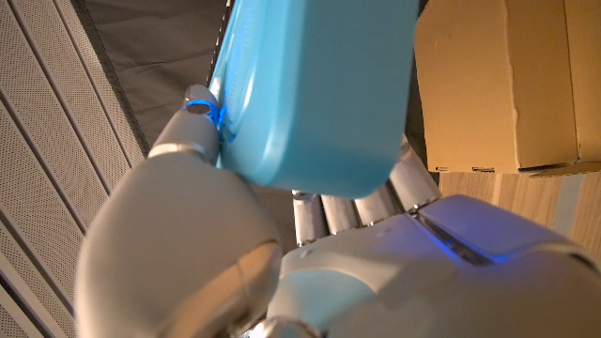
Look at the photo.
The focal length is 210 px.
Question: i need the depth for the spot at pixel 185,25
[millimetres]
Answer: 507 millimetres or so.

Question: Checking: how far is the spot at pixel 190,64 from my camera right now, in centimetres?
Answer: I'd estimate 54.0 centimetres.

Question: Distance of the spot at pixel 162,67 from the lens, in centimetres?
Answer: I'd say 55.0 centimetres.

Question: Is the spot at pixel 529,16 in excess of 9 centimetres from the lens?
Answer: Yes

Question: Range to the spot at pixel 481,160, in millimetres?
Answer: Approximately 287 millimetres.

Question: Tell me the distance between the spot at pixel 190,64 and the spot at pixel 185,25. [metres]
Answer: Around 0.077 metres, point to point.

